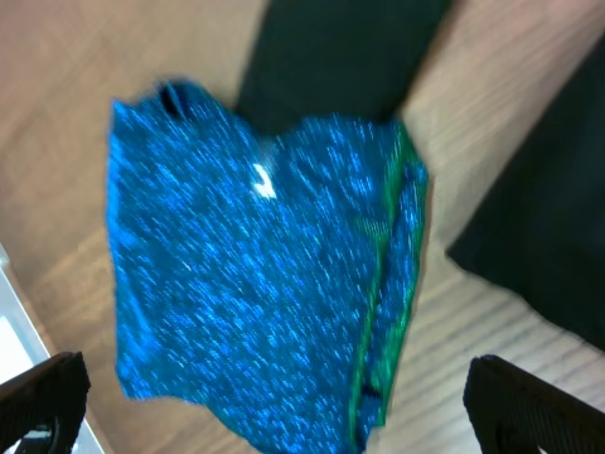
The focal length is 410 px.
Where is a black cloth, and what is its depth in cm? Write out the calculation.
Pixel: (339, 51)
Edge pixels: (247, 67), (417, 67)
Size in the image = 417 - 247 = 170 px
True size: about 10.4 cm
Distance from the camera = focal length * true size / size in the image = 410 * 10.4 / 170 = 25.1 cm
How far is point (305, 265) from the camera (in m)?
0.244
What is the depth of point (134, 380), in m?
0.295
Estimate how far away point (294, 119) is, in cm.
25.3
